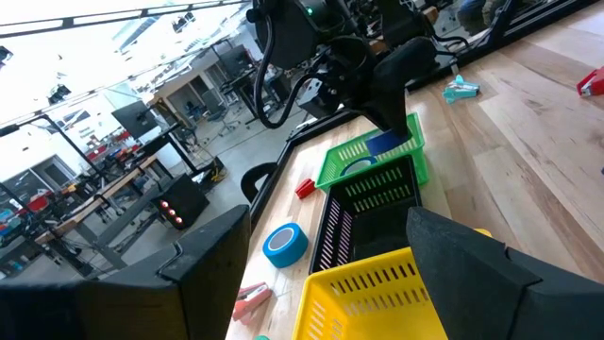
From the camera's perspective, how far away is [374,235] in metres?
0.36

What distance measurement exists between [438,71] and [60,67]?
4531mm

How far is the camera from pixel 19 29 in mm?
2993

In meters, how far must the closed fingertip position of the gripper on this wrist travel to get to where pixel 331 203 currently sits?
0.28

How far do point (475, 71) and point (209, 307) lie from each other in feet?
2.25

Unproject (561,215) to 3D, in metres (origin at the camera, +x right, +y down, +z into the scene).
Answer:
(0.218, 0.037, 0.256)

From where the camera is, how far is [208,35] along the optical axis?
444.0 cm

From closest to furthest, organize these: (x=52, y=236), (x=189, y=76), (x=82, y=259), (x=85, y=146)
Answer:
(x=52, y=236) → (x=82, y=259) → (x=85, y=146) → (x=189, y=76)

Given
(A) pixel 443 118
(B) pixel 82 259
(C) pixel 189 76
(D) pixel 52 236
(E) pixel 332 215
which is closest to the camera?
(E) pixel 332 215

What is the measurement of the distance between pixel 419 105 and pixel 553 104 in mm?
243

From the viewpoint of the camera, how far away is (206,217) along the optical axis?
10.499 feet

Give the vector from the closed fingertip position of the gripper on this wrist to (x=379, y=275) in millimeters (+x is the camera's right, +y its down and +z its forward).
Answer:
(53, 67, 145)

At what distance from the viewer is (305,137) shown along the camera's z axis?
2.688ft

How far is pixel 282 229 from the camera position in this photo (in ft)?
1.46

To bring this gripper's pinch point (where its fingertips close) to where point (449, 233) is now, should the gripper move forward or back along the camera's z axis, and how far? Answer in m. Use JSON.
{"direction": "back", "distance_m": 0.028}

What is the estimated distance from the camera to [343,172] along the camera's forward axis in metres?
0.48

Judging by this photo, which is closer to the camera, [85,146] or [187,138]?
[85,146]

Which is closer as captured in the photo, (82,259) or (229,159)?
(82,259)

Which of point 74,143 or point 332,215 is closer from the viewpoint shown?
point 332,215

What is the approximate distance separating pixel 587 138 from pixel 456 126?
0.563 feet

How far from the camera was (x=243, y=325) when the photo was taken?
14.16 inches

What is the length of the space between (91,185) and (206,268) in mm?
4093

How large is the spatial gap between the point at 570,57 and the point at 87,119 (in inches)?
177.49

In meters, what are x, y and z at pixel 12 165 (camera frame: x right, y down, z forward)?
(-3.072, -0.074, 3.185)

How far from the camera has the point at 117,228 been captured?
3.16m

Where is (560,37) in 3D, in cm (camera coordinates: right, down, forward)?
(44.8, -23.7, 53.0)

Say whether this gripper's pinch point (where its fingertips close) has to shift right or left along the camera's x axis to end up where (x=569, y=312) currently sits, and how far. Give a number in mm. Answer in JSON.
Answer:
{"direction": "right", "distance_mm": 32}
